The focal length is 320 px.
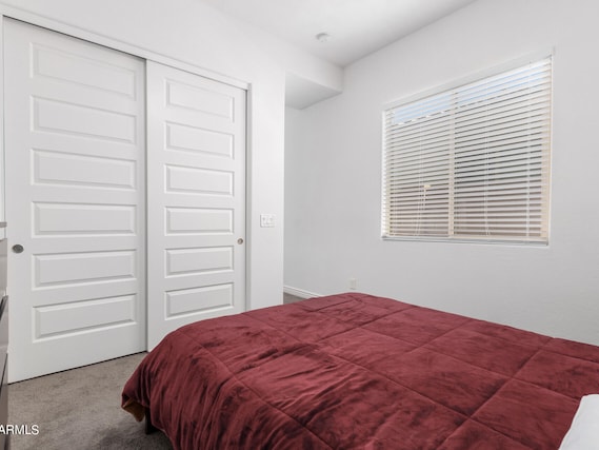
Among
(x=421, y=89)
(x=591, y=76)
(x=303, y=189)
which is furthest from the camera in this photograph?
(x=303, y=189)

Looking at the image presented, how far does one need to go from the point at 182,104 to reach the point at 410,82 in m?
2.18

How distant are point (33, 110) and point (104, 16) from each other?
83cm

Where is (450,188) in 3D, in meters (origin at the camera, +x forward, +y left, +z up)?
(2.97, -1.40, 0.34)

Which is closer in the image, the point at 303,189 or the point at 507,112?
the point at 507,112

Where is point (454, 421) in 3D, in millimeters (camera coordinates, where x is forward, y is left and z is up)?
(792, -384, -485)

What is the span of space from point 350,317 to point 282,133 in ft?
7.27

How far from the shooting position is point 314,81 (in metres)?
3.59

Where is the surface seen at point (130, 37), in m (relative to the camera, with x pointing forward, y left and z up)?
(2.39, 1.26, 1.39)

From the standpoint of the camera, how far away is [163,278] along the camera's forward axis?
2.62 meters

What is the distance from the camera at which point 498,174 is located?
263 centimetres

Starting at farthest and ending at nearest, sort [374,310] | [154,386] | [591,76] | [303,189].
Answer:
[303,189], [591,76], [374,310], [154,386]

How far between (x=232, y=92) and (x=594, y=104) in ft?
9.07

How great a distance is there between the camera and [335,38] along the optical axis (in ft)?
10.7

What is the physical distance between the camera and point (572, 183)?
7.29 ft

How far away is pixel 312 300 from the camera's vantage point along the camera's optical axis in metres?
1.98

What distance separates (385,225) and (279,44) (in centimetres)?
217

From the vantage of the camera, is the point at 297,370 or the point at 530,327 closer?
the point at 297,370

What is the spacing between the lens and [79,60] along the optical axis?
89.0 inches

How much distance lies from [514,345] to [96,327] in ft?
8.48

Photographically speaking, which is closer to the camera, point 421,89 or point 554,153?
point 554,153

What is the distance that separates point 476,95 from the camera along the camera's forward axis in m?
2.76

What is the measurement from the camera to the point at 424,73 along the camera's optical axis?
3084 mm
